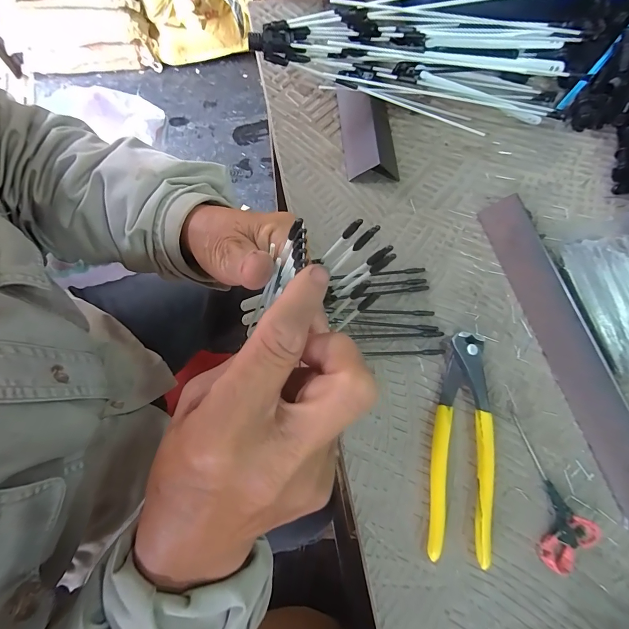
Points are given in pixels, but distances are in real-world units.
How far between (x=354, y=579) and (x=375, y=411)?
816mm

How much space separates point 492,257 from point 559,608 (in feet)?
0.899

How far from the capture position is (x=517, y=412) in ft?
0.948

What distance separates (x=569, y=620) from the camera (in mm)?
250

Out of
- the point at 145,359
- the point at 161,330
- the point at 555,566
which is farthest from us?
the point at 161,330

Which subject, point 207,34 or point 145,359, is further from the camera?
point 207,34

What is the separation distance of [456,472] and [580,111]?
38.6 centimetres

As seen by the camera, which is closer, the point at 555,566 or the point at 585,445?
the point at 555,566

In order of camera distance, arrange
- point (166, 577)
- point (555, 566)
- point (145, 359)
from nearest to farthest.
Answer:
point (166, 577) → point (555, 566) → point (145, 359)

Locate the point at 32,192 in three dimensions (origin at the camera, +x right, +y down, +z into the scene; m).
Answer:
(-0.208, -0.090, 0.260)

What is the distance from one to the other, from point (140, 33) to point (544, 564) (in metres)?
1.792

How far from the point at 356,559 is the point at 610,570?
74.0cm

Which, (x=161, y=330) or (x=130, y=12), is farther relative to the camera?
(x=130, y=12)

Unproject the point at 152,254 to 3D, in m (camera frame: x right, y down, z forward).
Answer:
(-0.115, -0.043, 0.249)

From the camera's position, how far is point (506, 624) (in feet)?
0.806

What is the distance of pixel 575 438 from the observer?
0.285 m

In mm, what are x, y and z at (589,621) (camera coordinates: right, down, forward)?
(196, 218, 250)

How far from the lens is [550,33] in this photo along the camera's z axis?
322 mm

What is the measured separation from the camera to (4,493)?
0.171m

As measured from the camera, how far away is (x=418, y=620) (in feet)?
0.796

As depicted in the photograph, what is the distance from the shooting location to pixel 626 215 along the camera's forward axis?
0.352 meters

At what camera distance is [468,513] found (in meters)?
0.263

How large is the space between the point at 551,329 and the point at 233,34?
5.240 feet
